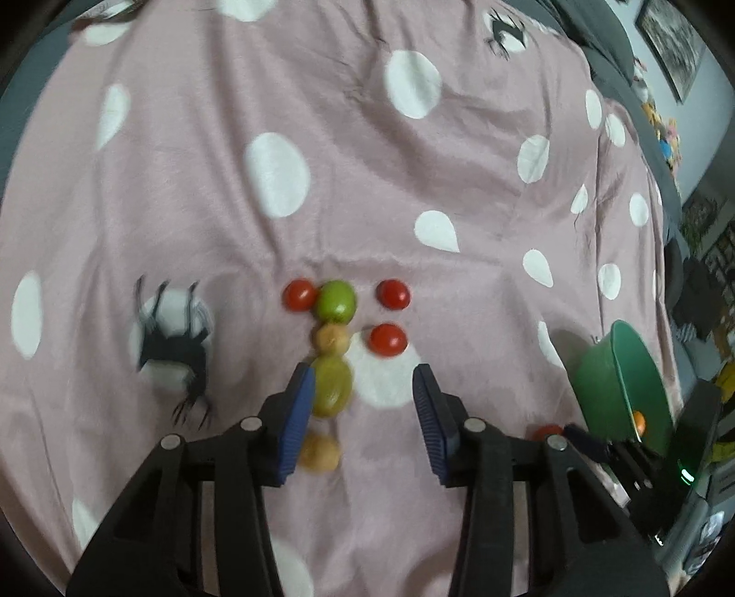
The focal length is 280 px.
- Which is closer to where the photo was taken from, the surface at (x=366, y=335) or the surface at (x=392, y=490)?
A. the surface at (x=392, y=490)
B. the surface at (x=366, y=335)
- A.
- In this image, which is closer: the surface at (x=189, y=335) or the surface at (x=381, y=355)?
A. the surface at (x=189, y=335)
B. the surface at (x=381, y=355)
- A.
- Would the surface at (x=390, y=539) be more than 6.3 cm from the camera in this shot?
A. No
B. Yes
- B.
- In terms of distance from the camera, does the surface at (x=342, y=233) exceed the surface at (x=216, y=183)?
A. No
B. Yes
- B.
